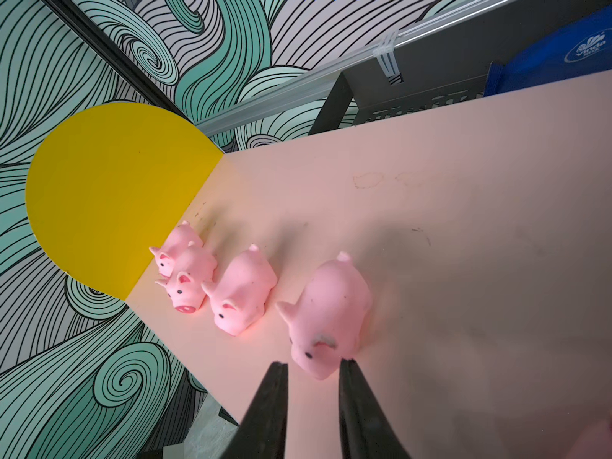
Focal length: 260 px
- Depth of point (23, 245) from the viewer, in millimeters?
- About 484 mm
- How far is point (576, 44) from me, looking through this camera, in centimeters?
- About 19.3 cm
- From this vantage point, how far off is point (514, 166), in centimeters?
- About 11.6 cm
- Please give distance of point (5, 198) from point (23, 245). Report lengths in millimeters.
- About 82 mm
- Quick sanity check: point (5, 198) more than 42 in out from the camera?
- Nope
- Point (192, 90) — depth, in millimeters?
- About 534 mm
